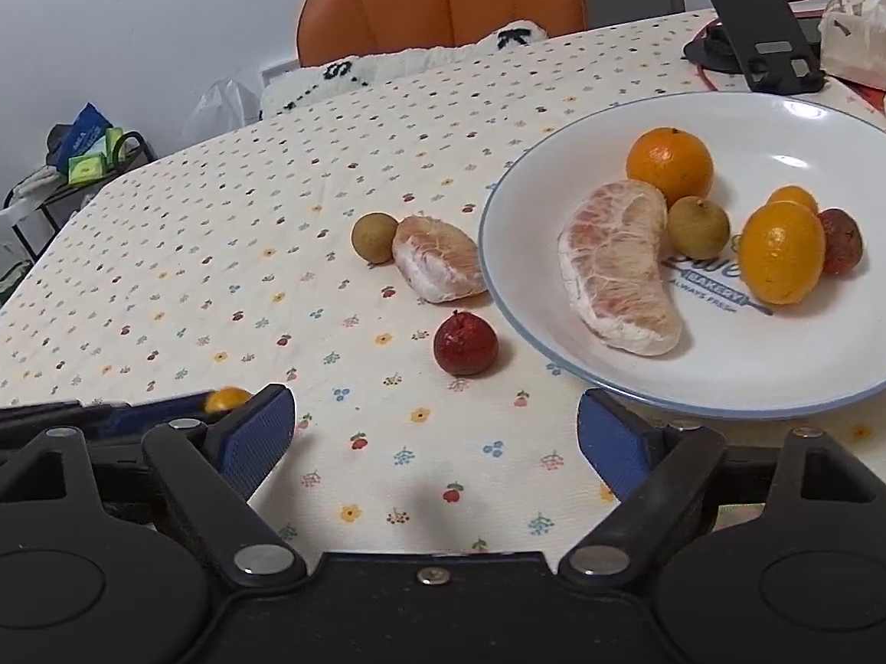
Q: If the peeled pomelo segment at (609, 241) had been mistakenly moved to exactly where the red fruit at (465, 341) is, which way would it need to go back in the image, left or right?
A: Right
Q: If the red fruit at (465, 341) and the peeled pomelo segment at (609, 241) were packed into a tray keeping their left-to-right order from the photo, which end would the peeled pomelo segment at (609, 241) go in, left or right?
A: Right
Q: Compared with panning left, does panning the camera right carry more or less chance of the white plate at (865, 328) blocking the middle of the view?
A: More
